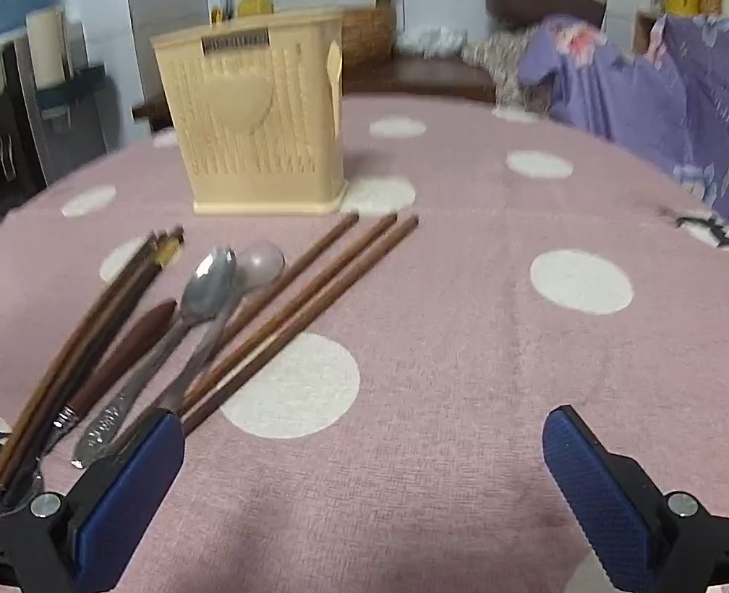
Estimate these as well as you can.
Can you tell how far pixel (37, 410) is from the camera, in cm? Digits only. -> 18.5
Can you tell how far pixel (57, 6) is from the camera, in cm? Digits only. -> 74.0
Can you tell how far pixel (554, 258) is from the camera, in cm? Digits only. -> 28.2
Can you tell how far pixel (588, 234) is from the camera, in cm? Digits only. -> 30.6
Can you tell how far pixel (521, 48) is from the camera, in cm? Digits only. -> 85.0
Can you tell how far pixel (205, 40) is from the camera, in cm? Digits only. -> 26.8
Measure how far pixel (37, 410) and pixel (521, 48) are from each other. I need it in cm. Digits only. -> 105.4
